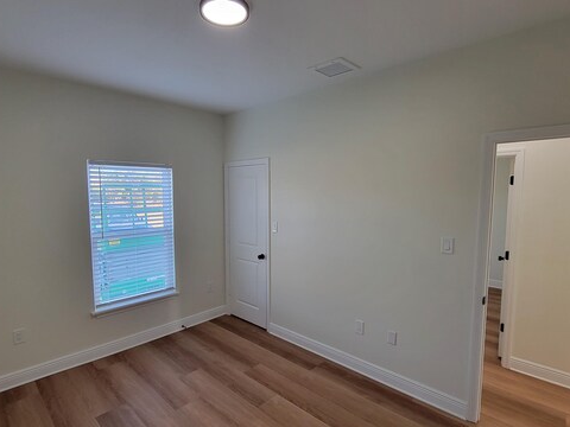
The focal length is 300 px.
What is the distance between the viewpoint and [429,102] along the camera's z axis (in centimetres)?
238

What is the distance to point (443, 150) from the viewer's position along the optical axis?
2.33 meters

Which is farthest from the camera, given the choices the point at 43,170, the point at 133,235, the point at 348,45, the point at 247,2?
the point at 133,235

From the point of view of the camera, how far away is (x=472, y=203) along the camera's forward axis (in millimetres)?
2221

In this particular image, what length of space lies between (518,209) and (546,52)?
59.9 inches

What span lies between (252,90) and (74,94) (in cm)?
167

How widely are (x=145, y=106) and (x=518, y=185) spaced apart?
151 inches

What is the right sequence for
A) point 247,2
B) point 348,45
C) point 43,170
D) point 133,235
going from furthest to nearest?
point 133,235
point 43,170
point 348,45
point 247,2

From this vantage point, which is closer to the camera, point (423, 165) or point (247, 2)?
point (247, 2)

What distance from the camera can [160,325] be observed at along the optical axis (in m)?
3.44

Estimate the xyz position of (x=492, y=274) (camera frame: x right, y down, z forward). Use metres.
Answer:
(3.75, 1.11, 5.69)

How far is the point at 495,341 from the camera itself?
3.56m

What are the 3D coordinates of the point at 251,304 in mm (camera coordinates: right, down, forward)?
(-453, 1179, 3861)

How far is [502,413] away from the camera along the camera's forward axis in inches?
93.9

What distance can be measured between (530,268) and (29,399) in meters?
4.51

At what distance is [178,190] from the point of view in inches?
139

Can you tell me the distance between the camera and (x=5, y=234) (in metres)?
2.37

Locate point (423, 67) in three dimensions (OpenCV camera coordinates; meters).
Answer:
(1.06, -1.14, 2.38)

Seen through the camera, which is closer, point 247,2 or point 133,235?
point 247,2

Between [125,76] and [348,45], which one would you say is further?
[125,76]

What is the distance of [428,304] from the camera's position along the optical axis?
2.45m

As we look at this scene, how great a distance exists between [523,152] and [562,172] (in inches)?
13.3

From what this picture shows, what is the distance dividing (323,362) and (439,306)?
4.20 feet
